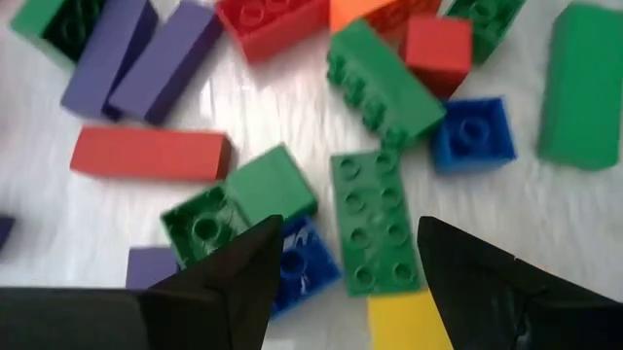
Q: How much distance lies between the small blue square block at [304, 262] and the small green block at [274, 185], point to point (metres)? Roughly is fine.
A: 0.04 metres
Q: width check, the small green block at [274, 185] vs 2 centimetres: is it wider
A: yes
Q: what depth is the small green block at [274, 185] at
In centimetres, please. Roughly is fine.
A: 14 centimetres
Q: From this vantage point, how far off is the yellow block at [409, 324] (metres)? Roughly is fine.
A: 0.13 metres
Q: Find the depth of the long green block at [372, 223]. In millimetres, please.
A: 143 millimetres
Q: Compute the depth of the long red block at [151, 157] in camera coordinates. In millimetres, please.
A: 157 millimetres
